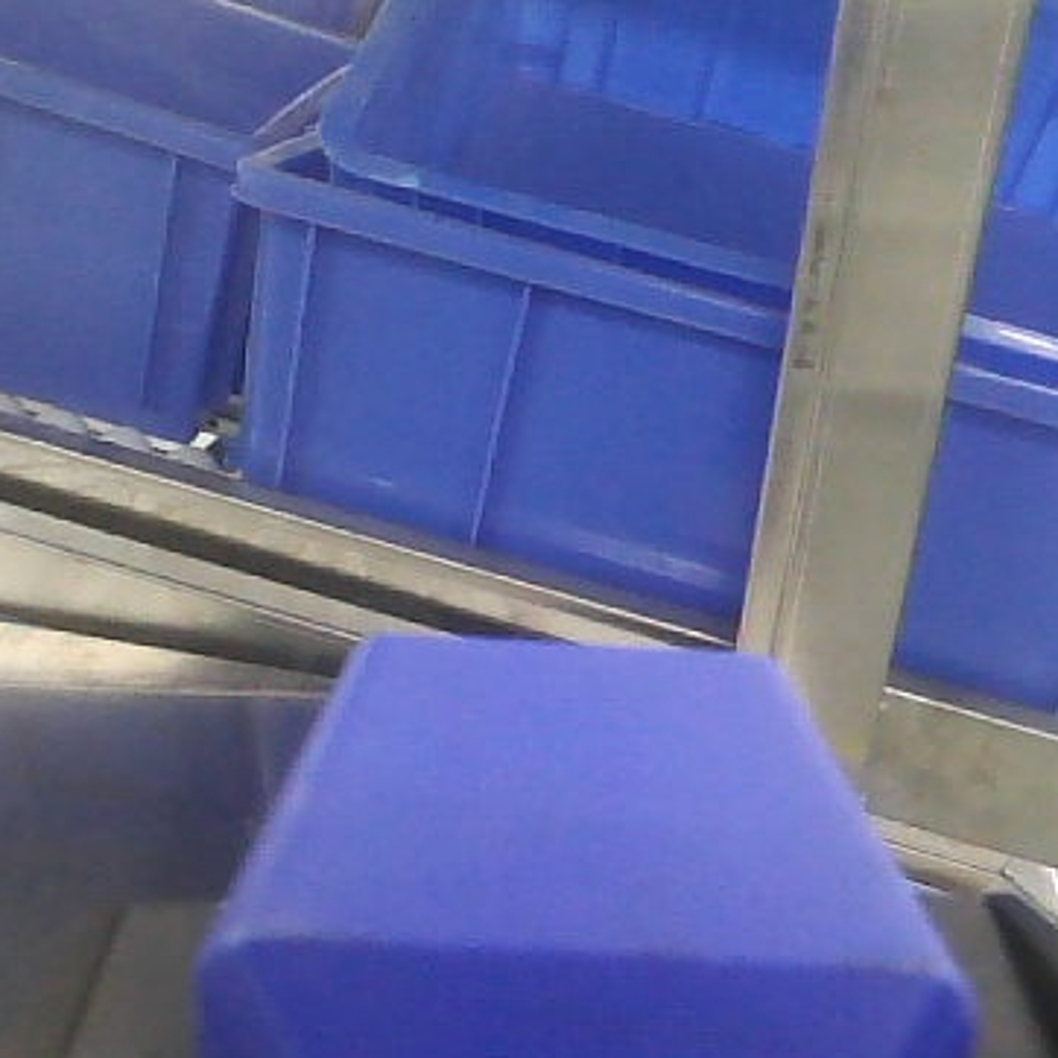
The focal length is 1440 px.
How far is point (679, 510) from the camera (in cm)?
67.0
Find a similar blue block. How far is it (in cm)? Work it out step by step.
Position in the image: (585, 1003)
Opposite edges: (200, 996), (968, 996)
Span in the image = 968 − 200 = 768 px
Actual span ≈ 3.9 cm
Depth = focal length × actual span ÷ span in the image = 1440 × 3.9 ÷ 768 = 7.3 cm
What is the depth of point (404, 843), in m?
0.084
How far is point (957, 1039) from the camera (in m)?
0.075
